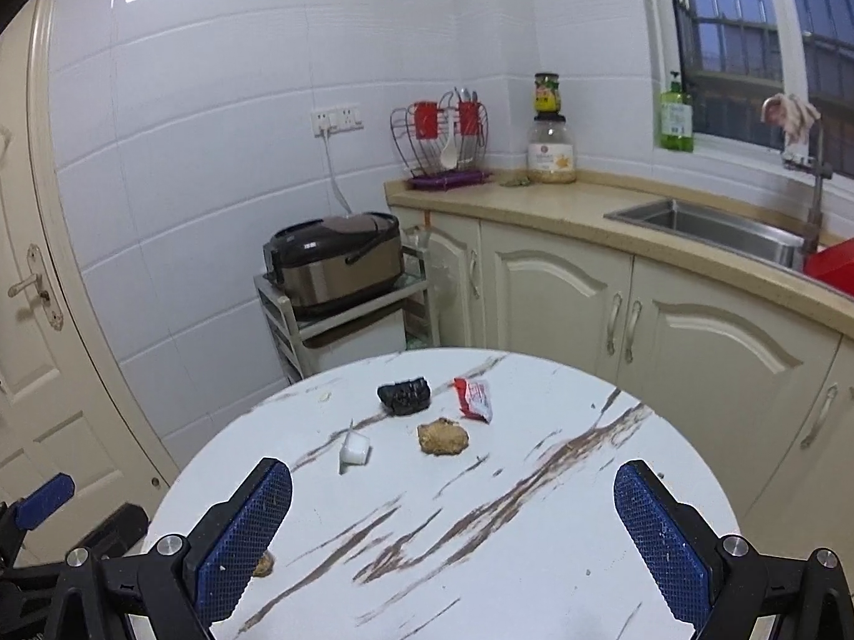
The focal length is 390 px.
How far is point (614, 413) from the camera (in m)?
0.40
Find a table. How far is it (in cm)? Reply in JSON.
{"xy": [517, 576], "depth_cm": 25.6}
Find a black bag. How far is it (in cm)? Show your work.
Location: (406, 395)
Endpoints: (381, 403), (430, 391)
Span in the image = sqrt((430 - 381)**2 + (403 - 391)**2) = 50 px
Physical span ~ 5.6 cm
Distance from the camera = focal length * physical span / span in the image = 390 * 5.6 / 50 = 43.7 cm
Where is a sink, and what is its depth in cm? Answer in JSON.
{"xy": [704, 227], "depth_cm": 89.6}
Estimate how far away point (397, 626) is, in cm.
22.7
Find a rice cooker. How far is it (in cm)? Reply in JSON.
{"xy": [336, 261], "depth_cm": 90.0}
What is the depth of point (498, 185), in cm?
121.4
